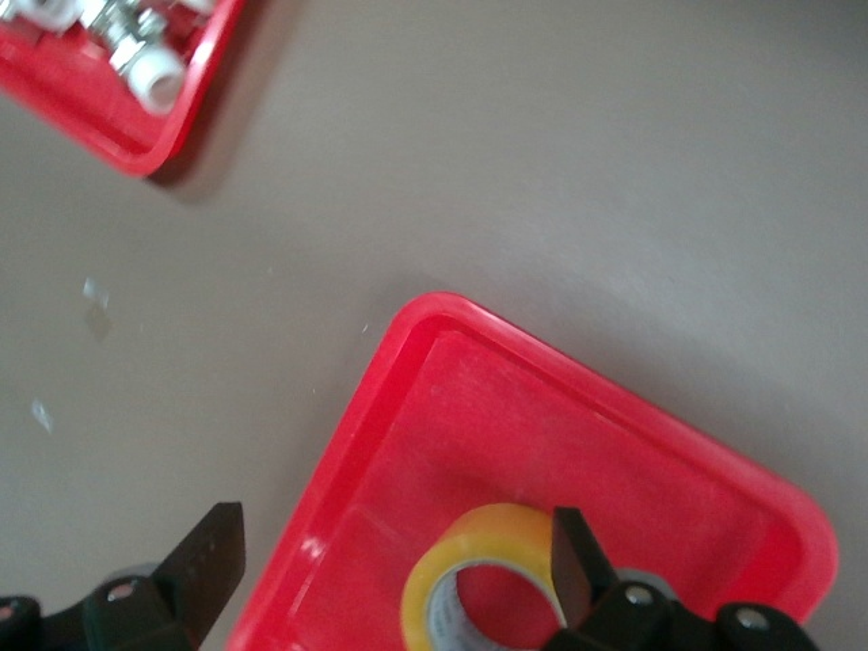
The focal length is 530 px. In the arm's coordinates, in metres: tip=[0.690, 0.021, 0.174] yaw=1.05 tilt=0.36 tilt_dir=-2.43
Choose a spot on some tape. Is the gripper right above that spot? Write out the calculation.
Tape: at (507, 536)
Going straight down, the gripper lands at: (512, 421)
Offset right in the image ≈ 0.005 m
Offset up in the image ≈ -0.056 m
Image right, in the arm's axes = (cos(yaw), sin(yaw)) = (cos(1.05), sin(1.05)) = (0.498, 0.867)
Image up, in the arm's axes = (-sin(yaw), cos(yaw)) = (-0.867, 0.498)
Move = offset right × image right + offset up × image up = 0.005 × (0.498, 0.867) + (-0.056) × (-0.867, 0.498) = (0.051, -0.024) m
New position = tip + move = (0.690, 0.021) + (0.051, -0.024) = (0.741, -0.003) m
Length of the move = √(0.051² + (-0.024)²) = 0.056 m
Lined up (within 0.02 m)? 0.056 ≥ 0.02, so no
